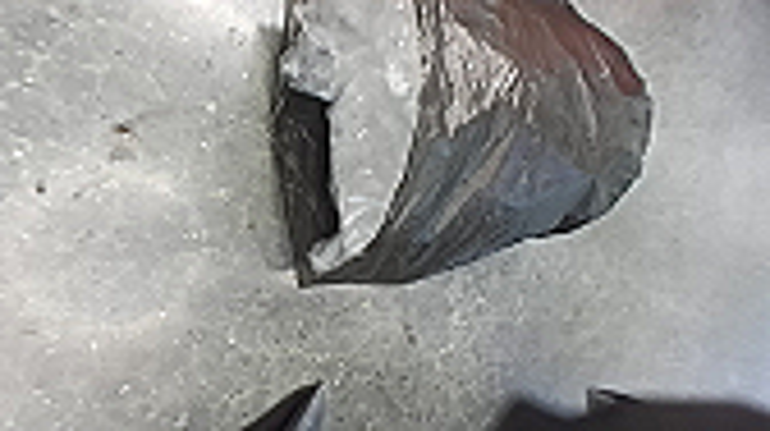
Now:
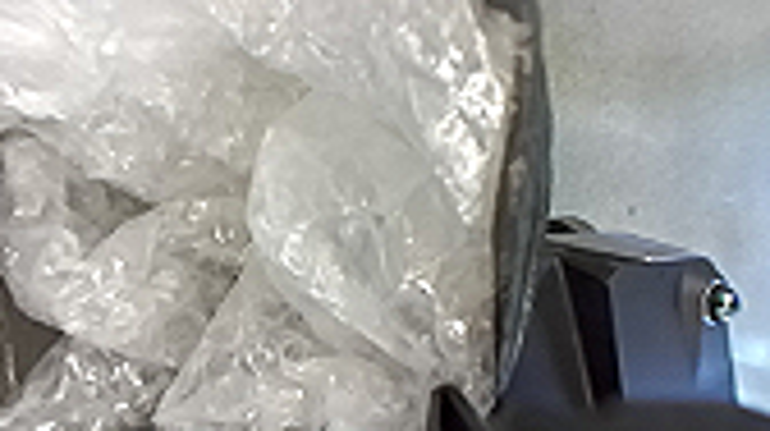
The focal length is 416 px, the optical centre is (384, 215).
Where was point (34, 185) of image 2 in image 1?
out of view
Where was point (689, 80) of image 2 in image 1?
[757, 316]
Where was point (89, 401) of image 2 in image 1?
out of view
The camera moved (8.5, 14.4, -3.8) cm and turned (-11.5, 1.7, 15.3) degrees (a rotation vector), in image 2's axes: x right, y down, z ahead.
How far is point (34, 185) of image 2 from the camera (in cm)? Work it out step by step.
In image 1: out of view, so can't triangulate
Depth ≈ 16.5 cm
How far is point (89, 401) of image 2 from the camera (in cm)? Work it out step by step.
In image 1: out of view, so can't triangulate
Depth ≈ 17.0 cm
